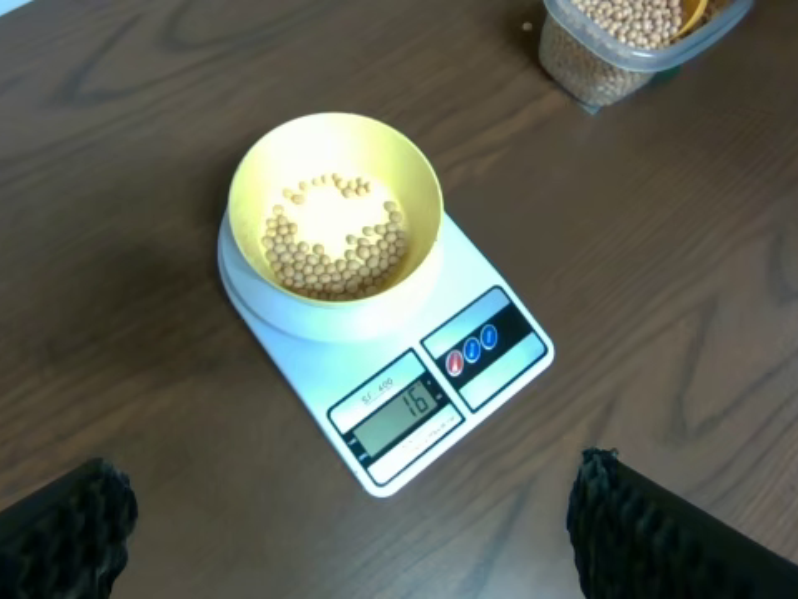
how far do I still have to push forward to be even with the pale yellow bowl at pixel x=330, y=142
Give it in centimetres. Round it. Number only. 27
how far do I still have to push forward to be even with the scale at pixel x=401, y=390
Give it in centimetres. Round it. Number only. 20
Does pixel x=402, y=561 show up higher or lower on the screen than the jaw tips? lower
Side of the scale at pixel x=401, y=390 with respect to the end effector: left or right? right
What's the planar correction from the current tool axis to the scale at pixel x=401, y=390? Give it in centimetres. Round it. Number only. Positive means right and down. [3, 12]
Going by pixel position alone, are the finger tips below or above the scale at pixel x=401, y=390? below
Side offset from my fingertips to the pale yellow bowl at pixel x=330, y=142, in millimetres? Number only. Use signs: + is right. -15
